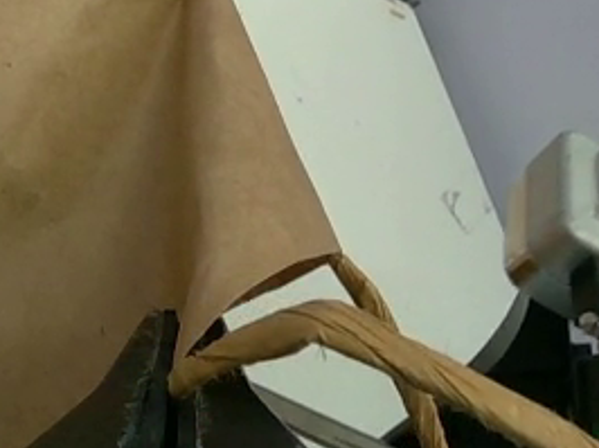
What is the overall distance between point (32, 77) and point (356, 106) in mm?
586

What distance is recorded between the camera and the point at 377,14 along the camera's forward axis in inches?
34.93

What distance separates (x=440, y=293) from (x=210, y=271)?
0.62m

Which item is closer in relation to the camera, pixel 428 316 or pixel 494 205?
pixel 428 316

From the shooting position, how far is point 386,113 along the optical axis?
0.80m

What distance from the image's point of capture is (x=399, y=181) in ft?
2.48

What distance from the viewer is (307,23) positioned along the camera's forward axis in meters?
0.76

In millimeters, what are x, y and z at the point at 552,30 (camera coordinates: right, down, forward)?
(263, -202, 921)

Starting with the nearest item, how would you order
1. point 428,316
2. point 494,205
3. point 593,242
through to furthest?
point 593,242 → point 428,316 → point 494,205

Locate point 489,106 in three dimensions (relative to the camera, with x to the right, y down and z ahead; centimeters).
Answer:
(20.3, -12.7, 95.3)

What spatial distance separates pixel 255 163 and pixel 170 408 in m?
0.05

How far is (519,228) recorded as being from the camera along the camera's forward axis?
0.22 meters

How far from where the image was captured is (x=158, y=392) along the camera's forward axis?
0.11 m

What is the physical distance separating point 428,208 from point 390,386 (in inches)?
8.52

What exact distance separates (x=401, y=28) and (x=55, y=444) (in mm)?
868

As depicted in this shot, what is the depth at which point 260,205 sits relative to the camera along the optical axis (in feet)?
0.42

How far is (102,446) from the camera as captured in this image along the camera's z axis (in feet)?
0.29

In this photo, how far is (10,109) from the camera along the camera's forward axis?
184mm

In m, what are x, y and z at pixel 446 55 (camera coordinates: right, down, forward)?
(0.165, -0.191, 0.993)

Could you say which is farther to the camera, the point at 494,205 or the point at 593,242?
the point at 494,205

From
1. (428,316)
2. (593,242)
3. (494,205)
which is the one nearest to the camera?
(593,242)

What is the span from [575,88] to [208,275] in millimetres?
844
